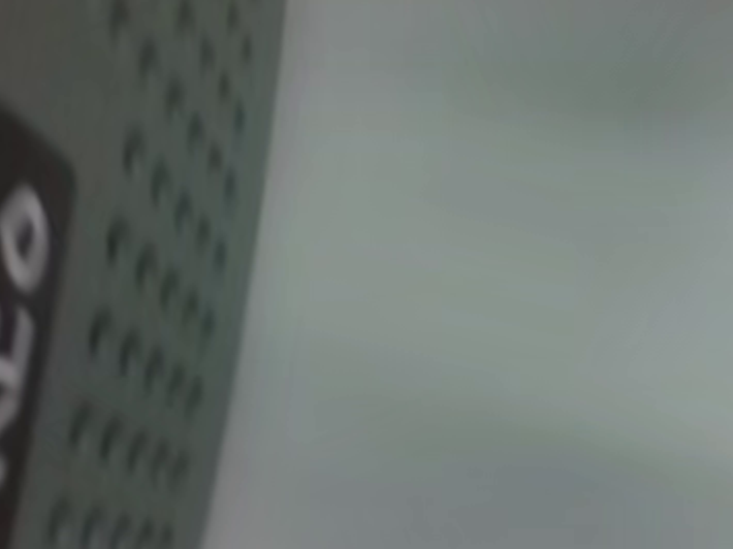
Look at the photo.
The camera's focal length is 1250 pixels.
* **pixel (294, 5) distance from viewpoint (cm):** 22.7
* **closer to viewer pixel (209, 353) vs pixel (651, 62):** pixel (209, 353)
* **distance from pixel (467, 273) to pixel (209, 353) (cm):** 5.3
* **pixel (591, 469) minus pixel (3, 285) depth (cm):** 9.3
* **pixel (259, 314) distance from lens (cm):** 21.6
